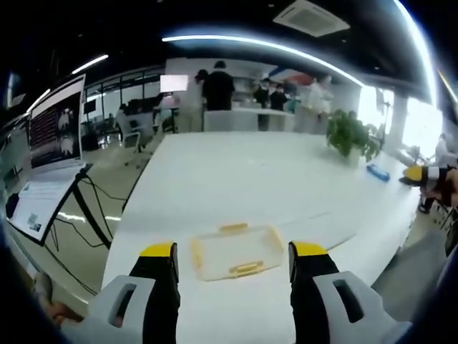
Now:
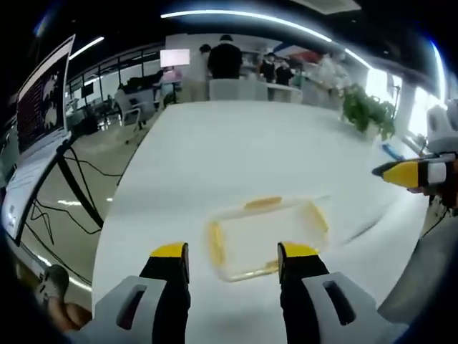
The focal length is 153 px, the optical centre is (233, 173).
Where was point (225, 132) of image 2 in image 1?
[213, 166]
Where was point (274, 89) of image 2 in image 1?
[268, 115]
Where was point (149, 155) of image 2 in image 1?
[149, 183]
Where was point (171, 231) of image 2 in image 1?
hidden
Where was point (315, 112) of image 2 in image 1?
[303, 139]
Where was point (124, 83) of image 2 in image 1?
[126, 104]
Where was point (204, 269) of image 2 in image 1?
[188, 271]
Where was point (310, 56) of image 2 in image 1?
[304, 80]
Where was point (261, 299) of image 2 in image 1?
[227, 295]
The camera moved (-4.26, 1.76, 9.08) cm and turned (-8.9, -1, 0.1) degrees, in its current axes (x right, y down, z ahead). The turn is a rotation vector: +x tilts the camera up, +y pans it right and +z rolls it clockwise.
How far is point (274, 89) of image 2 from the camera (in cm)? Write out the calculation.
In image 1: (268, 115)
Lens distortion: too large to triangulate
Depth by eye ≈ 285.0 cm
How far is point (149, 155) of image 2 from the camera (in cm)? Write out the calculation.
In image 1: (149, 183)
Lens distortion: too large to triangulate
Depth by eye ≈ 42.9 cm
